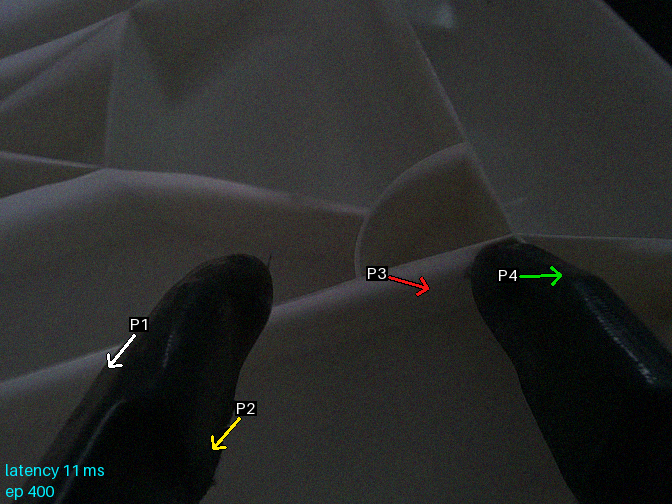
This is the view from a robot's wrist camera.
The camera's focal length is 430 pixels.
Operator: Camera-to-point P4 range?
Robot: 7.3 centimetres
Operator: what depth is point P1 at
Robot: 6.2 centimetres
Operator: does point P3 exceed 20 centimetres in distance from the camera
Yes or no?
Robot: no
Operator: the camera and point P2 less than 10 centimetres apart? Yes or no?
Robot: yes
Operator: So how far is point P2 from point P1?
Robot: 2.2 centimetres
